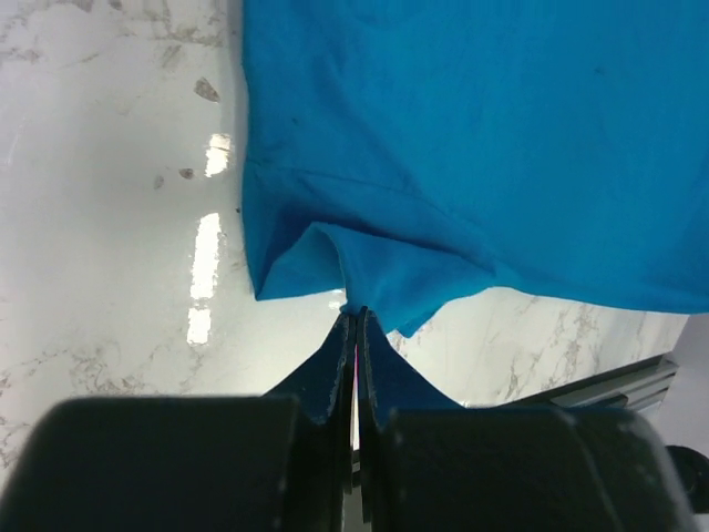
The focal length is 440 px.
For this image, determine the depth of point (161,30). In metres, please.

~0.155 m

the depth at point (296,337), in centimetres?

~24.3 cm

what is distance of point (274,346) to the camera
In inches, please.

~9.3 in

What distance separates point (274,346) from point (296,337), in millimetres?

~13 mm

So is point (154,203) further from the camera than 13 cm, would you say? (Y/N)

Y

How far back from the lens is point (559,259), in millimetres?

~363 mm

